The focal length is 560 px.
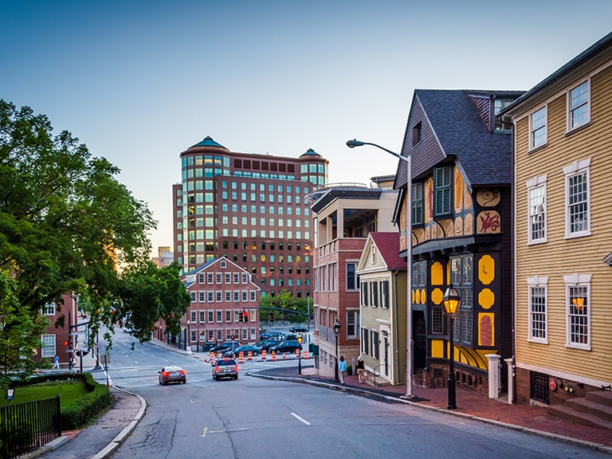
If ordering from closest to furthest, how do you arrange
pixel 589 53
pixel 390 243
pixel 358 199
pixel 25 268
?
pixel 589 53
pixel 25 268
pixel 390 243
pixel 358 199

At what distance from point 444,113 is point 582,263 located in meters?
11.3

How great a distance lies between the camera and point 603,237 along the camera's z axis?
15.2 metres

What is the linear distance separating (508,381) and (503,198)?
6.85 m

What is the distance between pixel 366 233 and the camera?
46499 millimetres

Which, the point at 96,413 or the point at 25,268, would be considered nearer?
the point at 96,413

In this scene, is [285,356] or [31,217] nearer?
[31,217]

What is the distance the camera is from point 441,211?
80.0ft

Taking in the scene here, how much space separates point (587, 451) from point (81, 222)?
22840mm

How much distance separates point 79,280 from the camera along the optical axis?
24.8m

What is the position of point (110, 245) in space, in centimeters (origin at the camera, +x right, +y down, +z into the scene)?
(-1030, 82, 2920)

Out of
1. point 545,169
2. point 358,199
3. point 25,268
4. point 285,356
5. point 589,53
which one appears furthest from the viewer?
point 285,356

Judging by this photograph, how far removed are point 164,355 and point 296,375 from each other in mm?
37087

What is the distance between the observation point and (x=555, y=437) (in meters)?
12.6

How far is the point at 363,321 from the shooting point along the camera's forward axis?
129 feet

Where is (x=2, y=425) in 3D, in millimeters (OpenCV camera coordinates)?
(-5988, 3863, 10932)

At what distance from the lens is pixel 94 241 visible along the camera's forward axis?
27.3 m

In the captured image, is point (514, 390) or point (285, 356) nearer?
point (514, 390)

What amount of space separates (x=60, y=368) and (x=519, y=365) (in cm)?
5227

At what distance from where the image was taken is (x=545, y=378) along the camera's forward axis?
60.0 ft

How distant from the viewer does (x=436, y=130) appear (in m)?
24.3

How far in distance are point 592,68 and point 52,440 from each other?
1727cm

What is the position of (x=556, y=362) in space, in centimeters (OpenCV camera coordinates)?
(779, 413, 1742)
